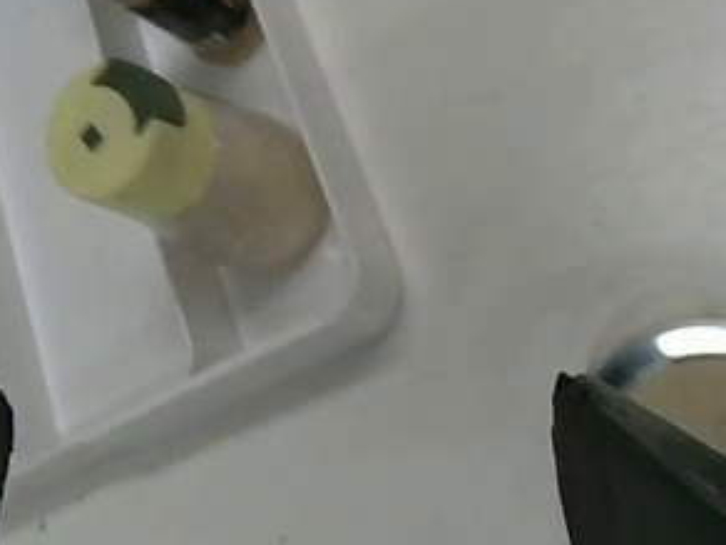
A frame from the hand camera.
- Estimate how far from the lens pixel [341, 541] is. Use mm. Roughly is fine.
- ~369 mm
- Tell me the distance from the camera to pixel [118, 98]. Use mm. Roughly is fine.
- ~307 mm
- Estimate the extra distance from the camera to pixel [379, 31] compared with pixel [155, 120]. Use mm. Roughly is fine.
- ~96 mm
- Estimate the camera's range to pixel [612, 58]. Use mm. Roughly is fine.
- ~357 mm
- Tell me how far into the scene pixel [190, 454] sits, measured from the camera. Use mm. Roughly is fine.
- ~402 mm
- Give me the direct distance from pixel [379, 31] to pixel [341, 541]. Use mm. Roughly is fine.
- ~201 mm
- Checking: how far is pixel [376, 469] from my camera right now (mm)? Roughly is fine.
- ~368 mm
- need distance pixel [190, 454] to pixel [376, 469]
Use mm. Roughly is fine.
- ~84 mm
